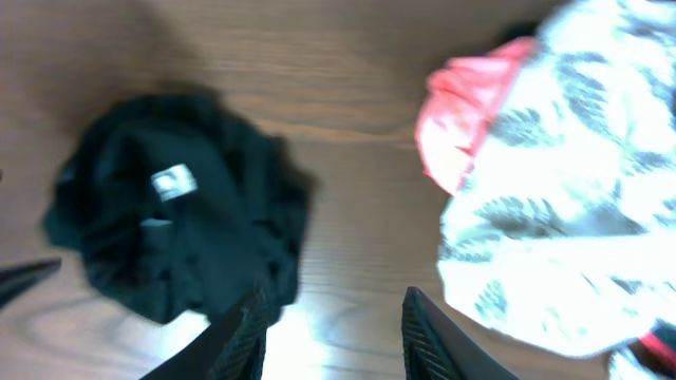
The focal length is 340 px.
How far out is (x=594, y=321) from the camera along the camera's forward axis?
34.8 centimetres

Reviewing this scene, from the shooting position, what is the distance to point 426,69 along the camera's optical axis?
39.7cm

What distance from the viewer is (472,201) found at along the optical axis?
0.364 m

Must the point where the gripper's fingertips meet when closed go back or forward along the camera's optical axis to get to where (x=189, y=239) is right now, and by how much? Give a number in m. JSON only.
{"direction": "forward", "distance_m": 0.220}

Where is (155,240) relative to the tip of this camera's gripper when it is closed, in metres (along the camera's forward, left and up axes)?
(0.230, 0.170, -0.015)

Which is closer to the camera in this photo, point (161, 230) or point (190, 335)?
point (161, 230)

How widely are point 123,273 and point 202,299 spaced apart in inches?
3.07

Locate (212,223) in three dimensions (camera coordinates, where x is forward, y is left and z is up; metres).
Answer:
(0.319, 0.114, -0.033)

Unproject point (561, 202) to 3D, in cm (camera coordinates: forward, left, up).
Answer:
(33.7, -22.4, -1.4)

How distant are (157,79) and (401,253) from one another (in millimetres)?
341

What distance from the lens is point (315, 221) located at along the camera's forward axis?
15.18 inches

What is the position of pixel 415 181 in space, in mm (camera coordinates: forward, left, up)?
(391, -92, 8)

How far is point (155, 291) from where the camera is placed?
0.329 meters

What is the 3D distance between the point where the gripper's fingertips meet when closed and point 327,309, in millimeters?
304

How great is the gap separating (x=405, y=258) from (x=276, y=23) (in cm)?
30.7

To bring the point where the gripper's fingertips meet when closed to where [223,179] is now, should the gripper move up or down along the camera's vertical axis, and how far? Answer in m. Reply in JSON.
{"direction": "up", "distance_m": 0.043}

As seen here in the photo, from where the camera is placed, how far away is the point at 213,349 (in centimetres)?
6.3

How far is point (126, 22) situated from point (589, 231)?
0.538 m

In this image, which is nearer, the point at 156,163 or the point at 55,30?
the point at 156,163

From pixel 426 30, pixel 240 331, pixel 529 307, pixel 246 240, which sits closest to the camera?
pixel 240 331

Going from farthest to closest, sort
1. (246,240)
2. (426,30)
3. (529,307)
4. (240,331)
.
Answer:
(426,30) > (529,307) > (246,240) > (240,331)

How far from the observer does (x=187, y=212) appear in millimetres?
323

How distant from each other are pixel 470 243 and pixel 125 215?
13.37 inches

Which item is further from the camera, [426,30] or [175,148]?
[426,30]

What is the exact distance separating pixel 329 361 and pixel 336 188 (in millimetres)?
192

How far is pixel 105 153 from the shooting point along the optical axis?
315 millimetres

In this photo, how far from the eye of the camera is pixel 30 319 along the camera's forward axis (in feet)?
1.223
